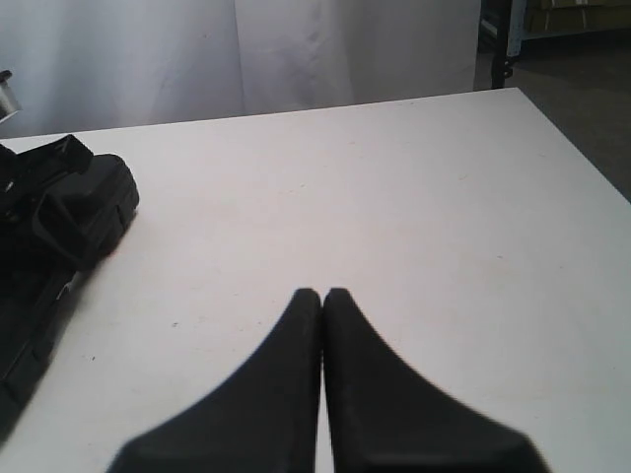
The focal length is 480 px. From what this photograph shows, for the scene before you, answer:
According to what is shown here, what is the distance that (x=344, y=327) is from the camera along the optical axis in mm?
94

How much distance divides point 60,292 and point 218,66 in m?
0.532

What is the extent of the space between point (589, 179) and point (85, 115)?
30.25 inches

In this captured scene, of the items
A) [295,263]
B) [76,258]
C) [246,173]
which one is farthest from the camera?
[246,173]

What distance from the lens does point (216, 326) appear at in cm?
36.0

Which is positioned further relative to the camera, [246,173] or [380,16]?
[380,16]

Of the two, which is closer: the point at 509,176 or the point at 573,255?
the point at 573,255

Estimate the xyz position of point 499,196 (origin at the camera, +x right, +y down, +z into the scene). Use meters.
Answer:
(0.174, -0.019, 0.460)

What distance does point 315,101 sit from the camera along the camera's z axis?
2.661 ft

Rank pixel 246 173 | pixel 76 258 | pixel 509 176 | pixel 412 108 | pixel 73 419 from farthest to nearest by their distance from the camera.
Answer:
pixel 412 108
pixel 246 173
pixel 509 176
pixel 76 258
pixel 73 419

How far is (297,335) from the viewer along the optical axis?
0.091 m

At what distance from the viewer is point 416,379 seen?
0.076m

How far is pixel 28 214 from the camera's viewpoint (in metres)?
0.335

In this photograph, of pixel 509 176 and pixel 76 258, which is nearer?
pixel 76 258

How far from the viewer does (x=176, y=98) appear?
82.0 cm

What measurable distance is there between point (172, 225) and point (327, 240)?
157 mm

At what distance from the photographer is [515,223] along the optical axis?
16.77 inches

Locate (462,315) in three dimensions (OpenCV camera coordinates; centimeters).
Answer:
(10.5, 7.0, 34.6)

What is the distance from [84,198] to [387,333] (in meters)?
0.278

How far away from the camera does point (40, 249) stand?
1.148 feet

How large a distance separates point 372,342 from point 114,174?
1.372 ft

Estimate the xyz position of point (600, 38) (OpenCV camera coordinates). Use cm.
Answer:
(154.0, -95.6, 263.7)

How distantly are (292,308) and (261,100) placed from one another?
74.8 centimetres
